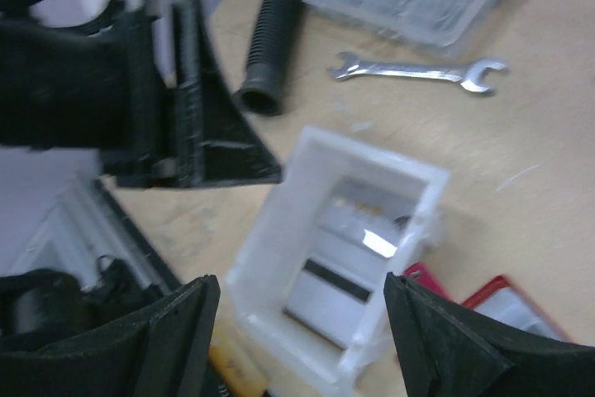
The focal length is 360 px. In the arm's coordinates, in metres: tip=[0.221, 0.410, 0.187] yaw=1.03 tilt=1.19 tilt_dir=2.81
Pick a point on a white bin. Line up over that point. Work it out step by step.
White bin: at (348, 222)
Going straight down, the gripper lands at: (378, 315)
Error right in the picture ≈ -0.035 m
Error up in the picture ≈ 0.087 m
Picture right, in the arm's axes = (cos(yaw), sin(yaw)) = (cos(1.03), sin(1.03)) = (0.515, 0.857)
Picture up, in the arm's axes = (-sin(yaw), cos(yaw)) = (-0.857, 0.515)
Move = error right · picture right + error up · picture up = -0.035 · (0.515, 0.857) + 0.087 · (-0.857, 0.515) = (-0.093, 0.015) m
Target = tip + move = (0.221, 0.410) + (-0.093, 0.015) = (0.128, 0.425) m
Distance to move = √((-0.093)² + 0.015²) = 0.094 m
Lined up already (within 0.02 m)? 0.094 ≥ 0.02, so no
